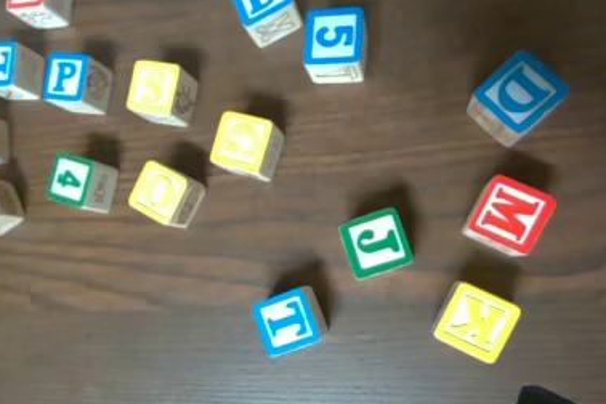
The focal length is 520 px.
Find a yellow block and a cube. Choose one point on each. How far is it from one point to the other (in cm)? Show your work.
Yellow block: at (156, 197), depth ≈ 30.5 cm
Cube: at (337, 28), depth ≈ 27.3 cm
Offset in the image plane ≈ 13.2 cm
Depth offset = 30.5 - 27.3 = 3.2 cm
Total distance = sqrt(offset in the image plane^2 + depth offset^2) = sqrt(13.2^2 + 3.2^2) = 13.6 cm
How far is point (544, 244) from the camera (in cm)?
26.7
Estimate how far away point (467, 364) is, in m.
0.277
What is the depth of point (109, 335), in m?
0.347
